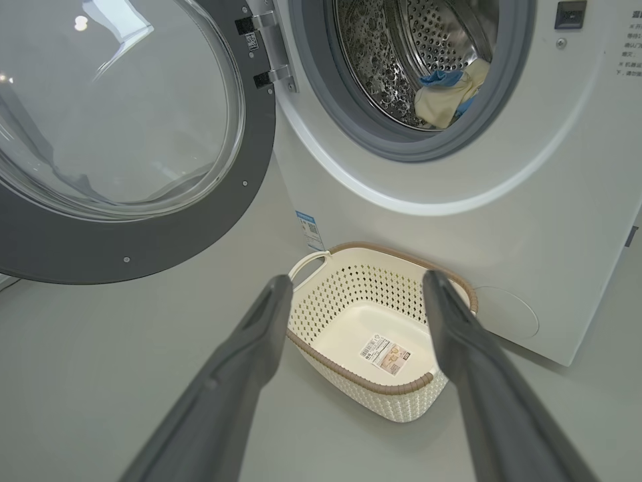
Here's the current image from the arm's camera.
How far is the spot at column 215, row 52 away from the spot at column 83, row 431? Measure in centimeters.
66.3 cm
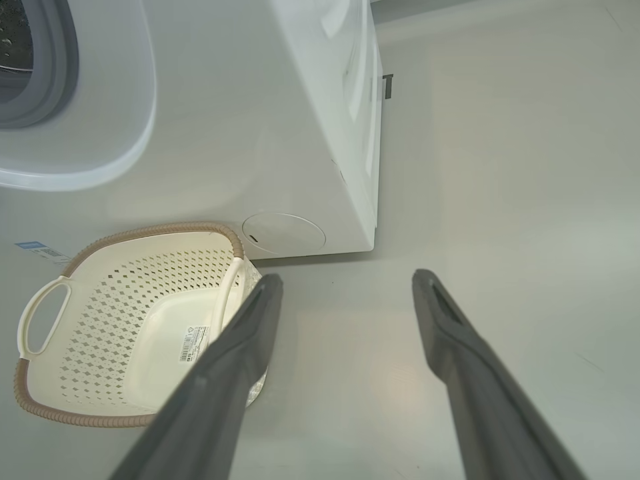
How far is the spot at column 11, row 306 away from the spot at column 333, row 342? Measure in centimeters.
72.4 cm
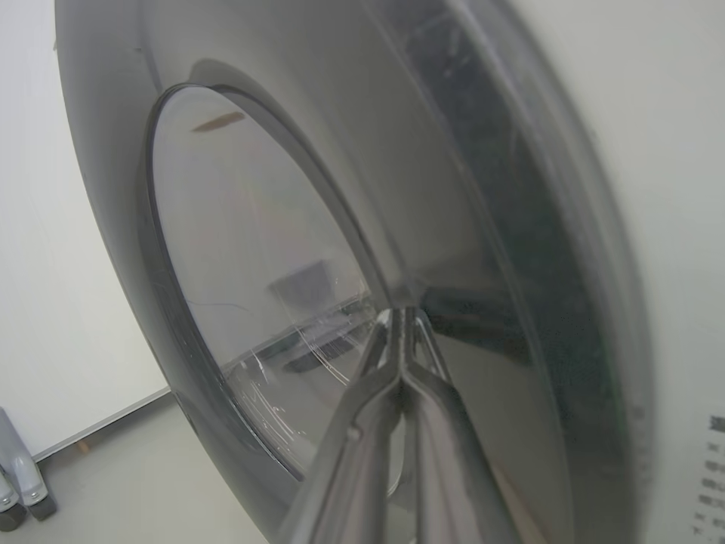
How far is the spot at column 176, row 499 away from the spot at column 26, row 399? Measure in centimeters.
48.8 cm
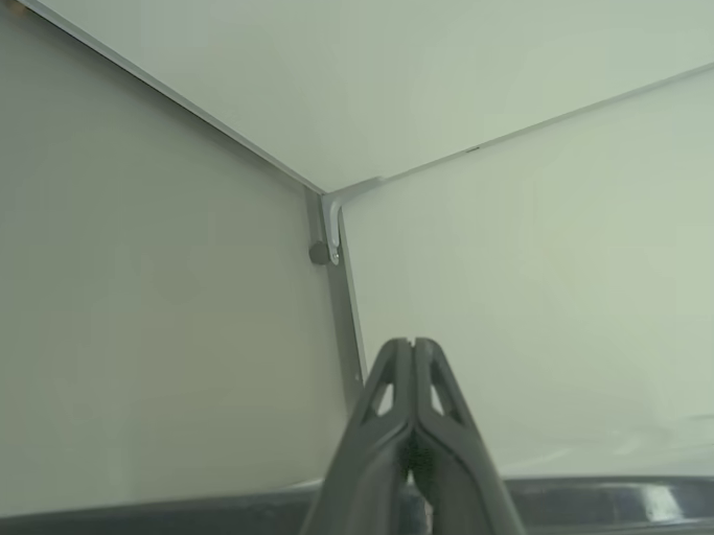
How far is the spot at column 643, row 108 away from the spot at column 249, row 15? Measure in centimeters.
79.1 cm
